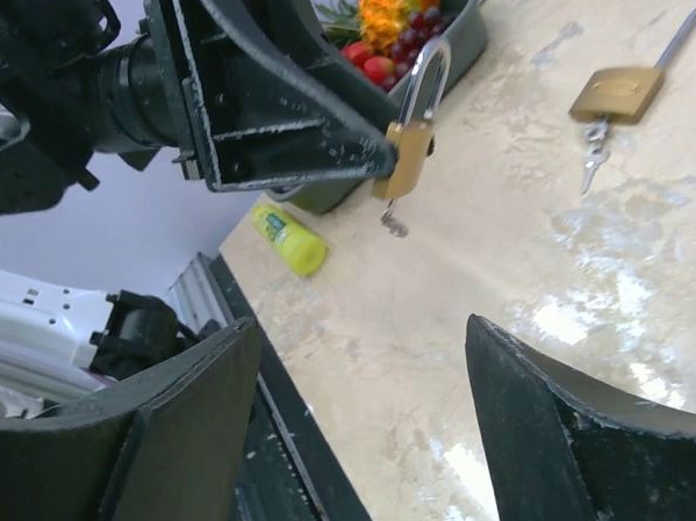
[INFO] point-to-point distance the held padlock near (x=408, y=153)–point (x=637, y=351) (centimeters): 19.7
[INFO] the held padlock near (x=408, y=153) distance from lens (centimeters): 18.8
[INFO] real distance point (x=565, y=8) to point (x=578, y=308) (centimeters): 35.4
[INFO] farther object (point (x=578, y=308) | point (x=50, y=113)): point (x=578, y=308)
